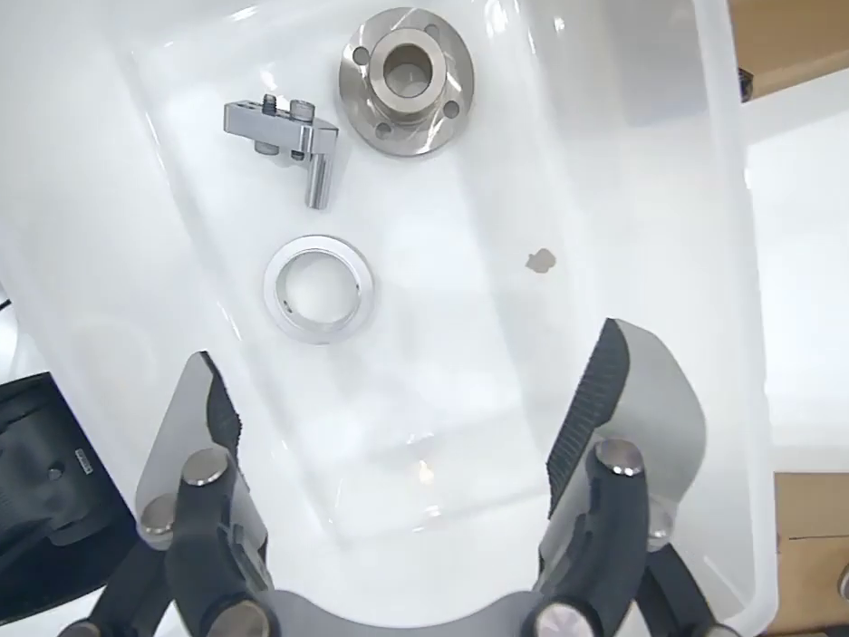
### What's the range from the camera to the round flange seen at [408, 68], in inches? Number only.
7.0

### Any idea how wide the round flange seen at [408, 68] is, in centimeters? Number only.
5.8

